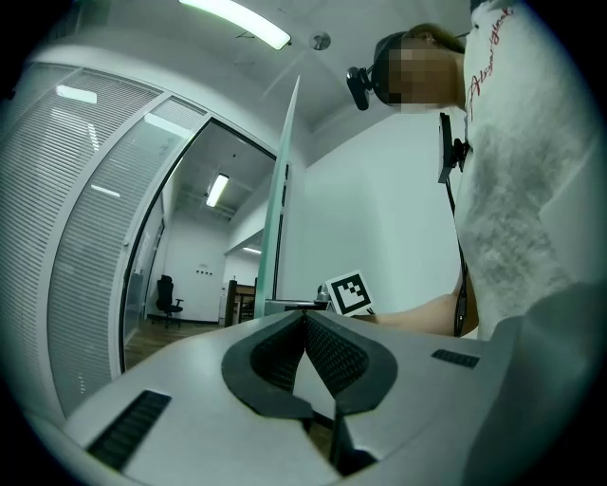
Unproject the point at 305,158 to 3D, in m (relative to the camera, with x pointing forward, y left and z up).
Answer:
(1.599, -0.029, 1.017)

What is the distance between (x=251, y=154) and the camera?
2.43m

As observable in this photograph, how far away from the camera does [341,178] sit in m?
1.14

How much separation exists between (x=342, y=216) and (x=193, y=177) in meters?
3.49

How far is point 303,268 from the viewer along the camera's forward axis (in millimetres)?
1138

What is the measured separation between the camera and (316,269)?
1.06 metres

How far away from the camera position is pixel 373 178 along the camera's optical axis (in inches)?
36.45

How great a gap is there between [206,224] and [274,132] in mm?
3398

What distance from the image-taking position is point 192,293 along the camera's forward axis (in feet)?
9.67

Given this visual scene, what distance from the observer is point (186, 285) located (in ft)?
9.49

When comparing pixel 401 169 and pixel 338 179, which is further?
pixel 338 179

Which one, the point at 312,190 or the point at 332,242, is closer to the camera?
the point at 332,242

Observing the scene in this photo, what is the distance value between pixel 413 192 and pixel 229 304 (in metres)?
3.19

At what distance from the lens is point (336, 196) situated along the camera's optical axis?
3.694ft

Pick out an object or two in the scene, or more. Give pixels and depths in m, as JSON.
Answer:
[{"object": "handle", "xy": [290, 305], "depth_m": 0.218}]

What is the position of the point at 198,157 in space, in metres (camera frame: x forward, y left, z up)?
(2.242, 2.097, 1.691)

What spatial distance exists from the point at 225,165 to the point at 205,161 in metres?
0.43

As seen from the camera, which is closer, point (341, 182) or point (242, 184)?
point (341, 182)
